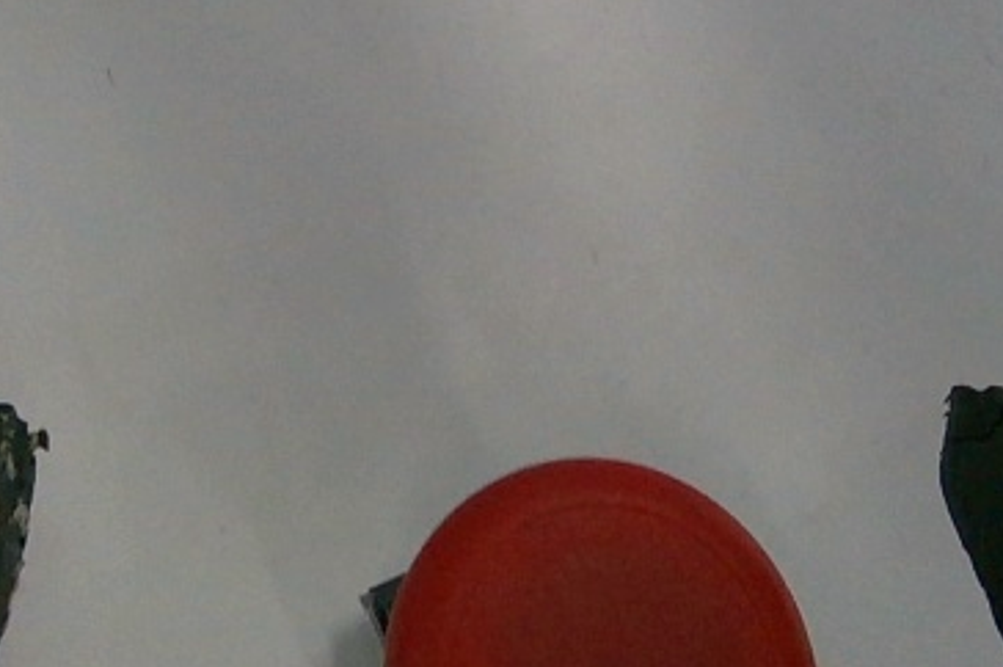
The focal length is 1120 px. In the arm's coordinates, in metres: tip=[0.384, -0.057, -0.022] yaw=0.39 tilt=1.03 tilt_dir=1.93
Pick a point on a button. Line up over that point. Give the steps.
Button: at (599, 649)
Spot straight below the gripper: (498, 446)
Offset right in the picture ≈ 0.007 m
Offset up in the picture ≈ -0.017 m
Picture right, in the arm's axes = (cos(yaw), sin(yaw)) = (cos(0.39), sin(0.39)) = (0.925, 0.380)
Picture up, in the arm's axes = (-sin(yaw), cos(yaw)) = (-0.380, 0.925)
Move = offset right * picture right + offset up * picture up = 0.007 * (0.925, 0.380) + (-0.017) * (-0.380, 0.925) = (0.013, -0.013) m
Target = tip + move = (0.384, -0.057) + (0.013, -0.013) = (0.397, -0.070) m
Distance to move = sqrt(0.013^2 + (-0.013)^2) = 0.018 m
Lined up already (within 0.02 m)? 0.018 < 0.02, so yes
